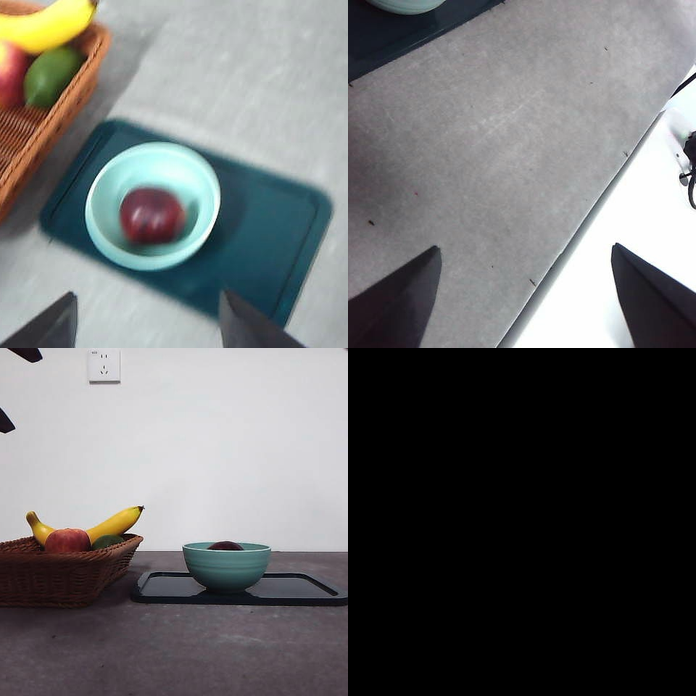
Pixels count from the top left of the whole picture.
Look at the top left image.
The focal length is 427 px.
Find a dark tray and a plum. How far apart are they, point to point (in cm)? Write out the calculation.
Dark tray: pixel (273, 231), depth: about 41.2 cm
Plum: pixel (151, 215), depth: about 37.7 cm
Difference in the image plane: about 11.8 cm
Depth difference = 41.2 - 37.7 = 3.5 cm
Total distance = sqrt(difference in the image plane^2 + depth difference^2) = sqrt(11.8^2 + 3.5^2) = 12.3 cm
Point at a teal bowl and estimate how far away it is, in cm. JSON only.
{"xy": [109, 183], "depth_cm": 41.3}
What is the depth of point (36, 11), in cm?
50.7
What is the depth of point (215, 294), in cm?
39.5
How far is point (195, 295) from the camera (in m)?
0.398
